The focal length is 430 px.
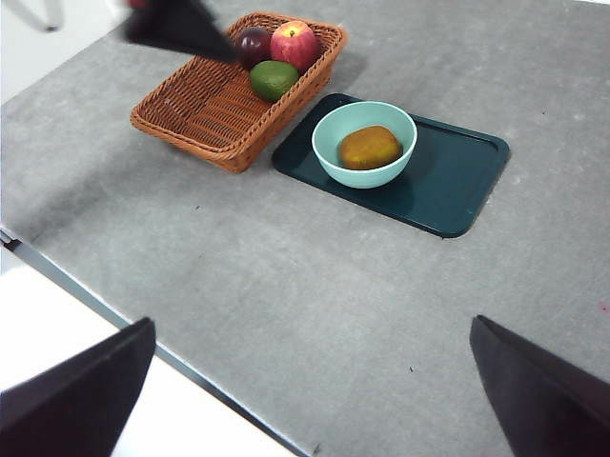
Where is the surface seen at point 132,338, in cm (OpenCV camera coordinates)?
(-4.6, 2.8, 11.0)

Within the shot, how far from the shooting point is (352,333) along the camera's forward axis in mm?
418

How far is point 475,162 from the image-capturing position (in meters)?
0.519

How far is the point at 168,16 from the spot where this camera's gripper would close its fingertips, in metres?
0.297

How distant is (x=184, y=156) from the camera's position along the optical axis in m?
0.604

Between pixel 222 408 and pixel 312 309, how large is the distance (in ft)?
0.406

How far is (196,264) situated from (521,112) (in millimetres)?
453

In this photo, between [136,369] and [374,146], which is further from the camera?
[374,146]

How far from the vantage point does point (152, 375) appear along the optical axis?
1.392ft

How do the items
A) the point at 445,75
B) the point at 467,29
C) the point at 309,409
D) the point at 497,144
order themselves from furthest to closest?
1. the point at 467,29
2. the point at 445,75
3. the point at 497,144
4. the point at 309,409

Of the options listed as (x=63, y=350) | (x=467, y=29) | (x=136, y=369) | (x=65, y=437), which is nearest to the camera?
(x=65, y=437)

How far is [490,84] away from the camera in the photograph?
60.4 centimetres

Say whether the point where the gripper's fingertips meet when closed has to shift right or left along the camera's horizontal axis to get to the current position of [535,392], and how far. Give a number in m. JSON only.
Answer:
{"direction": "right", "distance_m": 0.047}

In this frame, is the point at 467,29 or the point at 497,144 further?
the point at 467,29

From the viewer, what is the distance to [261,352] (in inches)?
16.51

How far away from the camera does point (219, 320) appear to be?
0.446m

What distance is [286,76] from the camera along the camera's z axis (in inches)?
23.18

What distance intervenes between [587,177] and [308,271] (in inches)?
13.08

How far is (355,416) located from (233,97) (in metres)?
0.482

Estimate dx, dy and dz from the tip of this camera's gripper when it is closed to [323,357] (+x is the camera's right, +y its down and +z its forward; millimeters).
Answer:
(9, 94, 285)

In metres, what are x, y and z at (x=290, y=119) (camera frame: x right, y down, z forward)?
(-0.032, -0.153, 0.607)

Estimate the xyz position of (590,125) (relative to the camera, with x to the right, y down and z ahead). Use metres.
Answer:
(0.342, -0.126, 0.532)

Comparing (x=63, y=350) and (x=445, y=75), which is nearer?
(x=63, y=350)

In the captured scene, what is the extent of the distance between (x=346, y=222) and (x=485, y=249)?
0.152 meters

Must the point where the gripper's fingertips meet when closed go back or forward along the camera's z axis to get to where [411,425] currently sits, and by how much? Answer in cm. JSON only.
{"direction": "forward", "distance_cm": 24.0}

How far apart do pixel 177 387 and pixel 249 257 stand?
0.151 m

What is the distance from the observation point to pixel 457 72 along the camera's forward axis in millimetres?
628
